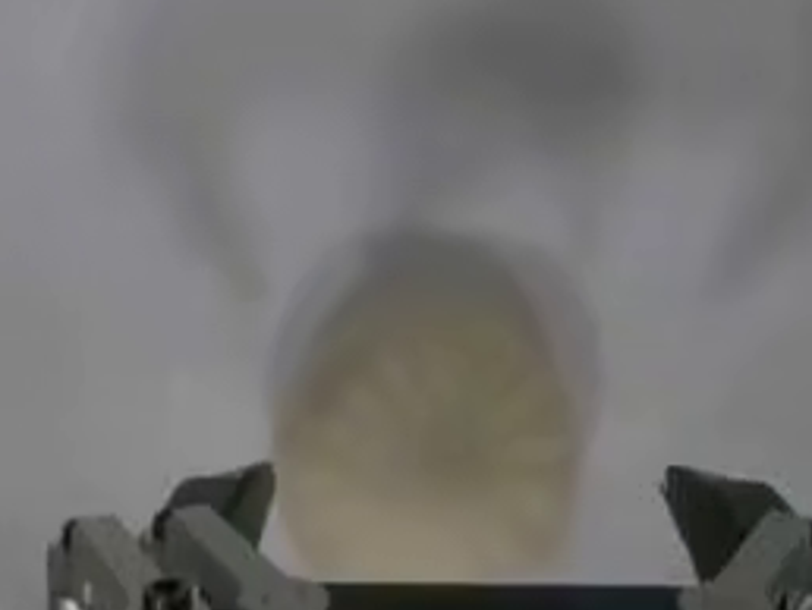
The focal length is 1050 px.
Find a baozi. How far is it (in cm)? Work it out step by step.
Position in the image: (429, 416)
Opposite edges: (275, 411), (577, 411)
Apparent size = 577 - 275 = 302 px
True size ≈ 8.0 cm
Depth = focal length × true size / apparent size = 1050 × 8.0 / 302 = 27.8 cm
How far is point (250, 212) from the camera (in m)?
0.272
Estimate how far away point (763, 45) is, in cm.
27.8
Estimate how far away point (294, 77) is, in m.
0.271
